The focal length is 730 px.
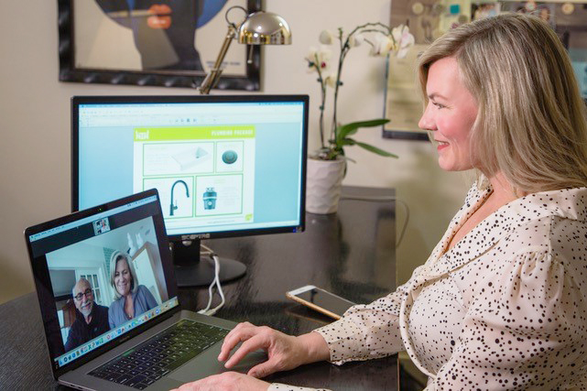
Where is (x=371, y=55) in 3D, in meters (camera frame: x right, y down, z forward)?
(0.24, -0.43, 2.27)

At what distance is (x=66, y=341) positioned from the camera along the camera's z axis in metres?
1.14

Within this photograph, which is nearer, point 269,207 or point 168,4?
point 269,207

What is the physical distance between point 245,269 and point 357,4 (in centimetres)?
111

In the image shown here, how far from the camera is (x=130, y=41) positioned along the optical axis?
254cm

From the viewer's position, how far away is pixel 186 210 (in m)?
1.66

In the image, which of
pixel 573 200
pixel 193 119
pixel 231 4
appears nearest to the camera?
pixel 573 200

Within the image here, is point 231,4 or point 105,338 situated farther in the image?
point 231,4

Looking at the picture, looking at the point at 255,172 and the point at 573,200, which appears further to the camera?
the point at 255,172

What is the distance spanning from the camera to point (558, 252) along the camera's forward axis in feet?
3.36

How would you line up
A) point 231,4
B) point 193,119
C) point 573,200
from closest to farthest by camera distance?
point 573,200
point 193,119
point 231,4

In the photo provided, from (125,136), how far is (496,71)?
2.68ft

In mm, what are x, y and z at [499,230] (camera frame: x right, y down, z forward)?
(315, 53, 1119)

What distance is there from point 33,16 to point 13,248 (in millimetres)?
873

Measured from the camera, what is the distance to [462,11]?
2.32 metres

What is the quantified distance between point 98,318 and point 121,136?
50 centimetres

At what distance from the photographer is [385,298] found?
144cm

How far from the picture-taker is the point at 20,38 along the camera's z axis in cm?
262

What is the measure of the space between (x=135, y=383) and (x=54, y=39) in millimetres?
1815

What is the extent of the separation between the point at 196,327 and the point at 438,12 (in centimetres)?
144

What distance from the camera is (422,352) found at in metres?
1.27

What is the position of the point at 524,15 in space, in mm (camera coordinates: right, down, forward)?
(376, -294, 1190)

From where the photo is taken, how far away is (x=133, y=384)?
1.12 metres
